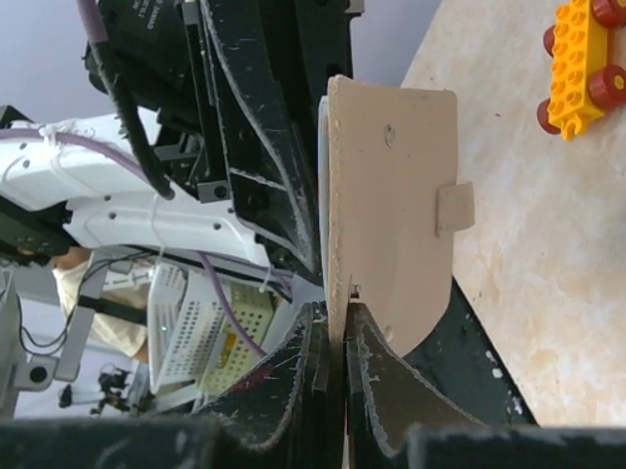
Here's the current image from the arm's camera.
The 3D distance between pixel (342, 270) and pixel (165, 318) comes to 108.3 centimeters.
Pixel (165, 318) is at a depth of 115.5 centimeters.
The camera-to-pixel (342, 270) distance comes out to 13.2 centimeters.
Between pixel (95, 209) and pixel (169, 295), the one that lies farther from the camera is pixel (169, 295).
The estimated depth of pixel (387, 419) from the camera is 7.1 centimeters.
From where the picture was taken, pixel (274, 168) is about 23.0 centimeters away.
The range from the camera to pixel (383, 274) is 16.8 centimeters.
